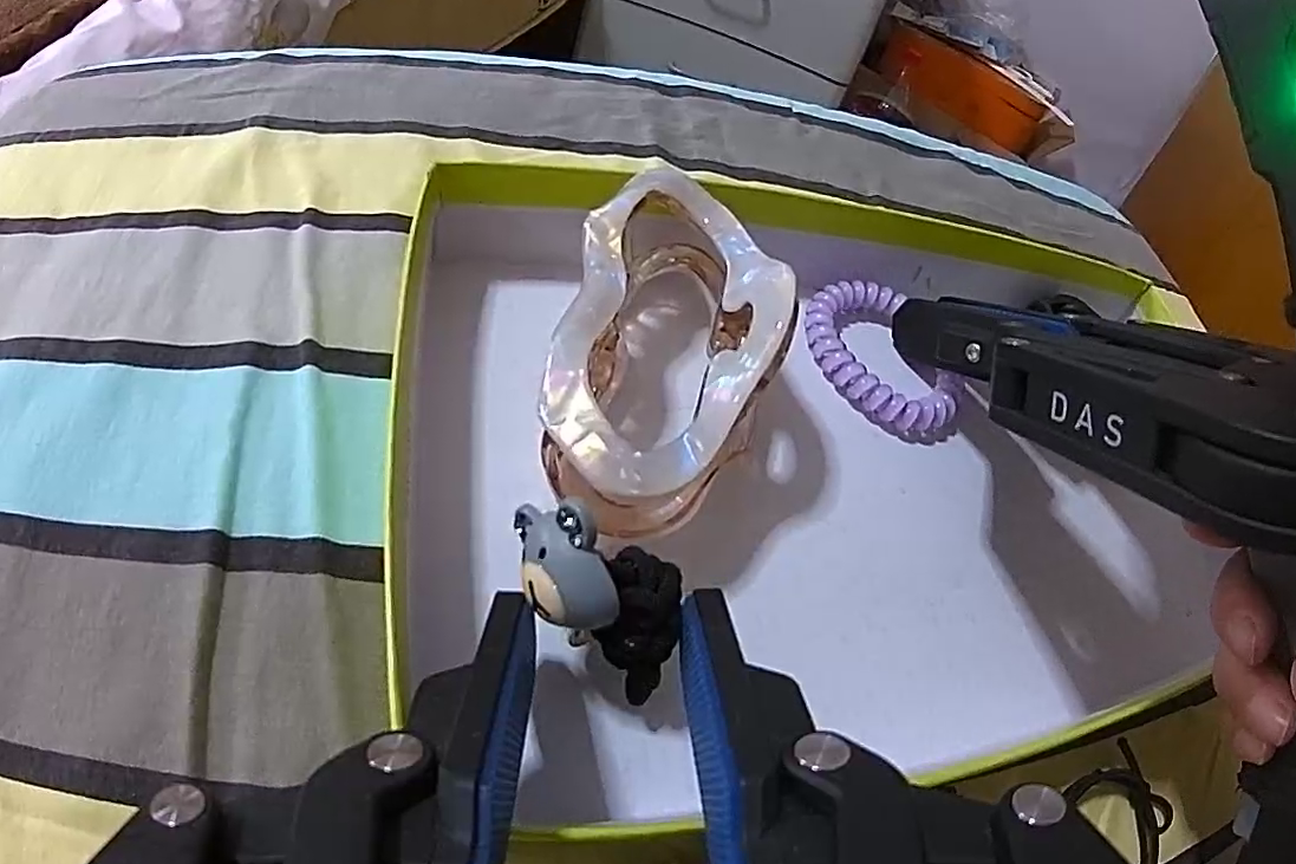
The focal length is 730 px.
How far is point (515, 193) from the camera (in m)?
0.177
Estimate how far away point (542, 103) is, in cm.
24.8
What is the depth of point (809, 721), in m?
0.085
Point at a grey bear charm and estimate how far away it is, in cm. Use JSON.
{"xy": [604, 583], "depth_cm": 11.5}
